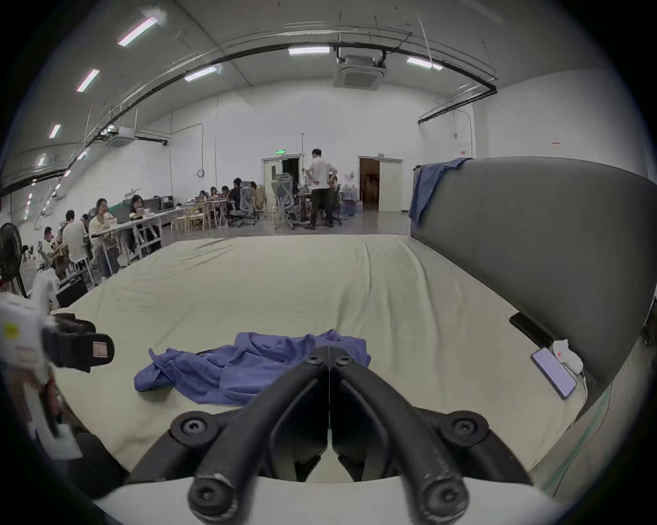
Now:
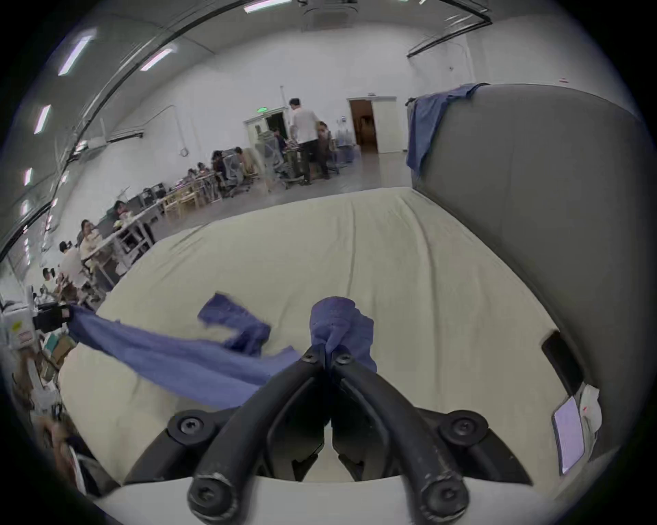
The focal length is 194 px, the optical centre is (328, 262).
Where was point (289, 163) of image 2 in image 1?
[299, 206]
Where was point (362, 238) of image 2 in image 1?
[375, 262]
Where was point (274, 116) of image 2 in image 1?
[290, 160]
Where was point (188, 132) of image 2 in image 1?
[208, 155]
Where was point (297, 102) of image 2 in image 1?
[318, 152]
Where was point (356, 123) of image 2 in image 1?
[361, 180]
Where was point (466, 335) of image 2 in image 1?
[453, 313]
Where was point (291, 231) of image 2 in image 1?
[316, 252]
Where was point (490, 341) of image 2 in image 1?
[470, 317]
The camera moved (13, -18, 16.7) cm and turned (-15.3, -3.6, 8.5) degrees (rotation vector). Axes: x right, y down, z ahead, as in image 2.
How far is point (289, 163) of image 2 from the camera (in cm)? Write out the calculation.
Match in image 1: (299, 206)
Lens distortion: too large to triangulate
Depth: about 345.6 cm
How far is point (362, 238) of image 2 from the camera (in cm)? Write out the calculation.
Match in image 1: (375, 262)
Lens distortion: small
Without the rotation = (375, 262) rotated by (15.3, 3.6, -8.5) degrees = (386, 200)
Shift in y = 200 - 238 = -38 px
Pixels from centre = 200 - 262 = -62 px
Depth = (focal length * move down - pixels from centre * move ahead) / shift = (194 * (-18) - (-62) * 16.7) / (-38) = (-3492 - (-1035.4)) / (-38) = -2456.6 / (-38) = 64.6 cm
